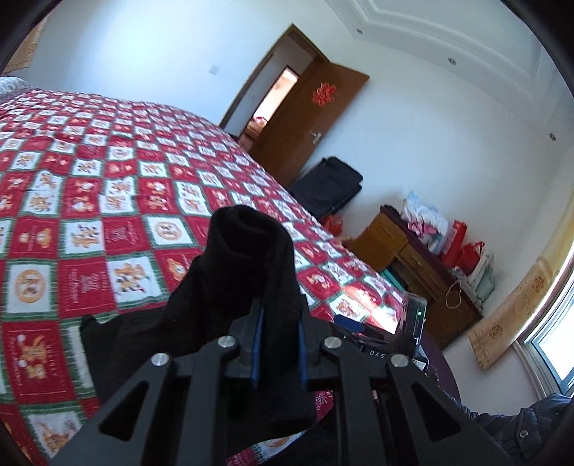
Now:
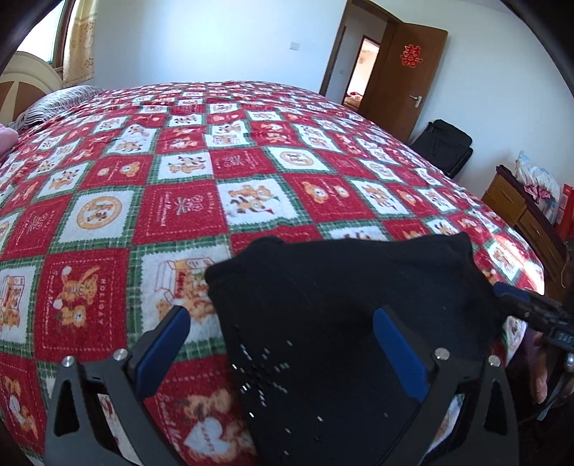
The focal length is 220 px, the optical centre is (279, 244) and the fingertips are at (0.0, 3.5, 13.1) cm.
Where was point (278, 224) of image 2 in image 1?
[148, 301]
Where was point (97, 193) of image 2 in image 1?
[23, 264]
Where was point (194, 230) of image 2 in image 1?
[96, 307]
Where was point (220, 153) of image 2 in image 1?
[110, 223]
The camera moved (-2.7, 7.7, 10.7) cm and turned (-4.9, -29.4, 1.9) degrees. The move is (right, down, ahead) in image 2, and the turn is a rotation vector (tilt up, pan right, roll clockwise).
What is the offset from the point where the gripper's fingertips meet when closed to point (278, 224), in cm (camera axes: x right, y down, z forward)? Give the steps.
In image 1: (148, 301)
Lens distortion: too large to triangulate
Estimated depth ≈ 21.1 cm
Right of the camera = (x − centre x) × depth / focal length = (278 − 279) × 21.1 / 220 = -0.1 cm
Down from the camera = (y − centre y) × depth / focal length = (224 − 244) × 21.1 / 220 = -1.9 cm
From the fingertips = (right, down, depth) − fingertips = (-0.1, -1.9, 21.1) − (0.0, 3.5, 13.1) = (-0.1, -5.4, 8.0) cm
Between the fingers? no
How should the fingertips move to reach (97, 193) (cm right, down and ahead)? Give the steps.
In image 1: (23, 264)
Lens distortion: too large to triangulate
Estimated depth ≈ 18.1 cm
Right of the camera ≈ -20.9 cm
Down from the camera ≈ -5.9 cm
From the fingertips = (right, down, depth) − fingertips = (-20.9, -5.9, 18.1) − (0.0, 3.5, 13.1) = (-20.9, -9.4, 5.0) cm
Between the fingers? no
